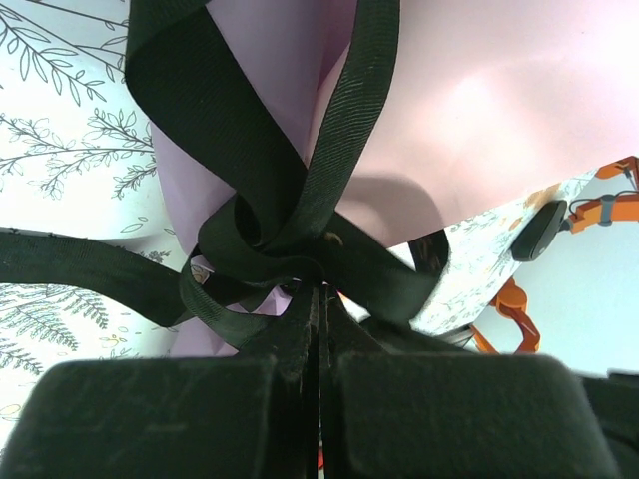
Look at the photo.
Taking depth into account, the spot at (x=609, y=49) and the spot at (x=229, y=109) are 9.5 cm apart.
Taking depth into account, the spot at (x=22, y=350) and the spot at (x=530, y=38) are 23.2 cm apart.
Taking depth into account, the spot at (x=335, y=143) and the spot at (x=156, y=457) are 8.3 cm apart.
The spot at (x=229, y=109) sits 10.2 cm from the camera.
